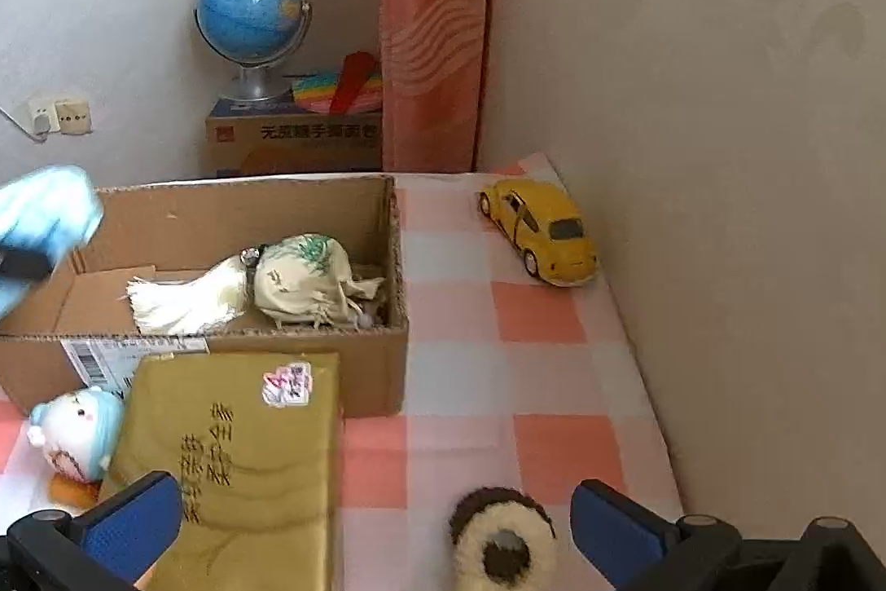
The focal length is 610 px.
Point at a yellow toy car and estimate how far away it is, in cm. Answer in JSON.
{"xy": [541, 231], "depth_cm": 39.2}
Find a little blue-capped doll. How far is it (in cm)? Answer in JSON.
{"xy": [78, 434], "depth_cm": 25.9}
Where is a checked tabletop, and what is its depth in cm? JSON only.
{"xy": [545, 434], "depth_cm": 31.0}
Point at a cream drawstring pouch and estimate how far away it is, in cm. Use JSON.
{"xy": [310, 271], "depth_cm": 35.3}
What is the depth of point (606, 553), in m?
0.11
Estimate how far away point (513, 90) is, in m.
0.68
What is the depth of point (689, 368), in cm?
28.7
